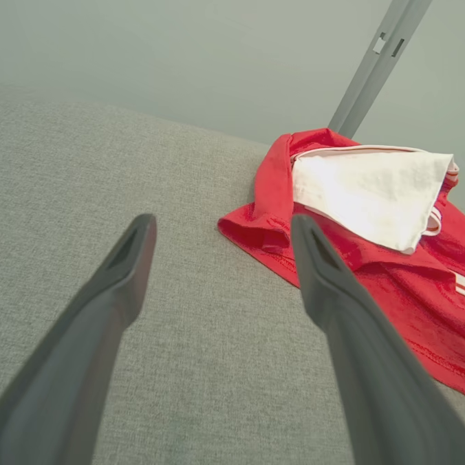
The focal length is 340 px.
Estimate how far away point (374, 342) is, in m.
0.07
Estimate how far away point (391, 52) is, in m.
0.61
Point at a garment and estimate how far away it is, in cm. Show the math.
Location: (370, 185)
Endpoints: (293, 182), (433, 204)
Size in pixels = √((433 - 293)² + (204 - 182)²) = 142 px
Physical size ≈ 11.3 cm
Depth = focal length × physical size / size in pixels = 340 × 11.3 / 142 = 27.1 cm
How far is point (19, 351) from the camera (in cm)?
17.2
